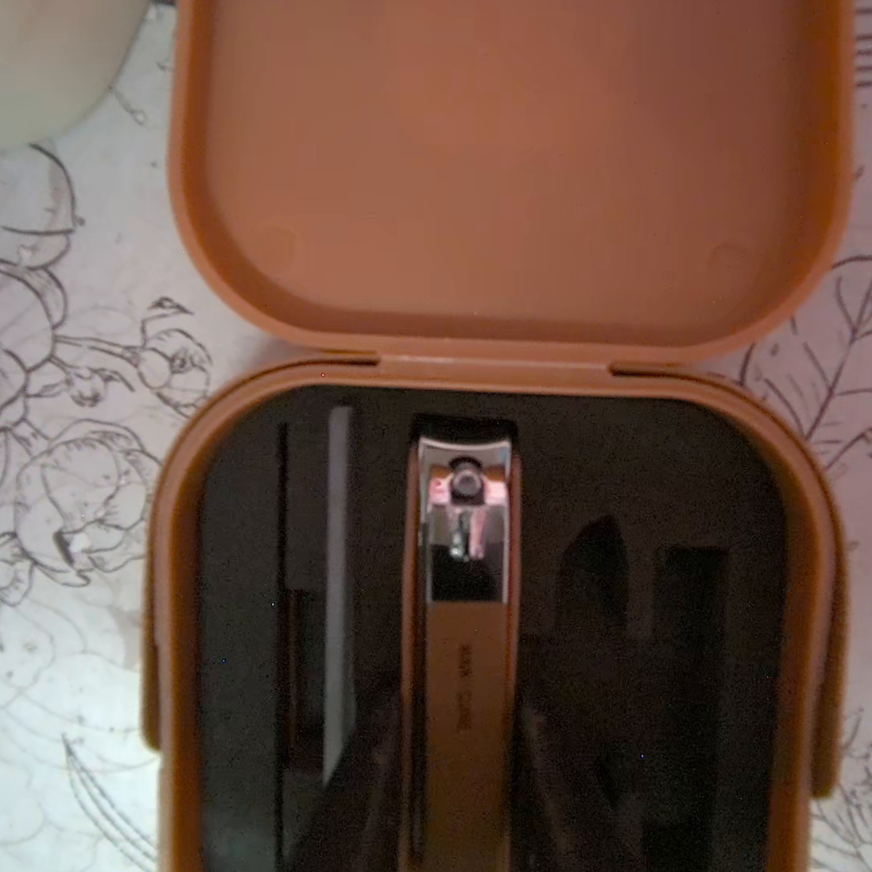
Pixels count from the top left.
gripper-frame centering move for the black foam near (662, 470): 33 mm right / 39 mm up
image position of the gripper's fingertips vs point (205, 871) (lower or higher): Higher
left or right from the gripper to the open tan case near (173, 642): Left
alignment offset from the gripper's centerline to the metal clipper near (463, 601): 0 mm left / 26 mm up
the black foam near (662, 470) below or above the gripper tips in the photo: Above
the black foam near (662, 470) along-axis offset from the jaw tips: 13 mm
